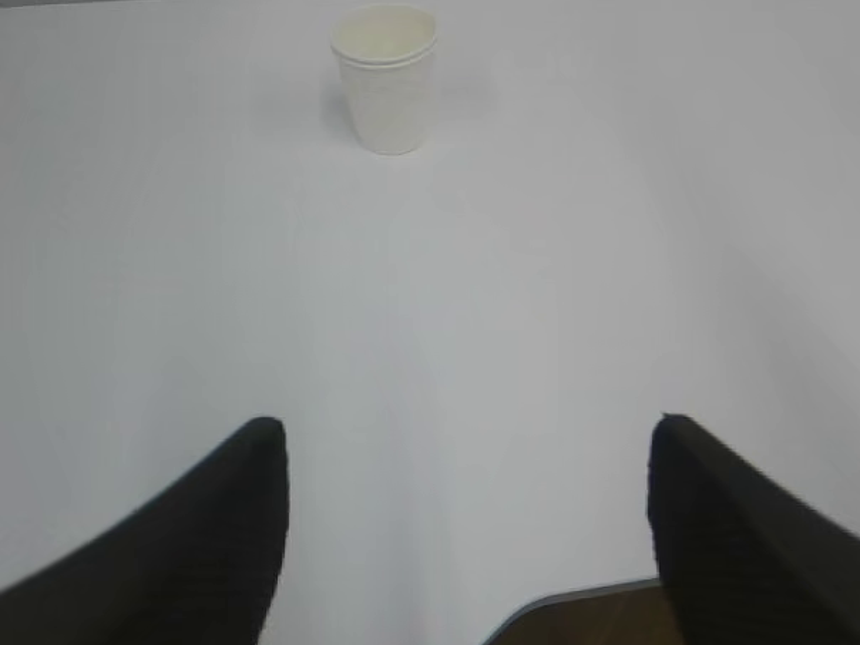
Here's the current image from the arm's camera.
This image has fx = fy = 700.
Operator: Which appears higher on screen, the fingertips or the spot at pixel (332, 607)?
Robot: The fingertips.
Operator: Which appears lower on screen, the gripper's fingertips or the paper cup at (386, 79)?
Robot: The gripper's fingertips.
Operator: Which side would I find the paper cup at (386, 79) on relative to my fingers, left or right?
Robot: left
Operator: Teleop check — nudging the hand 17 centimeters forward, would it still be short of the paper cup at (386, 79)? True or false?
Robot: True.
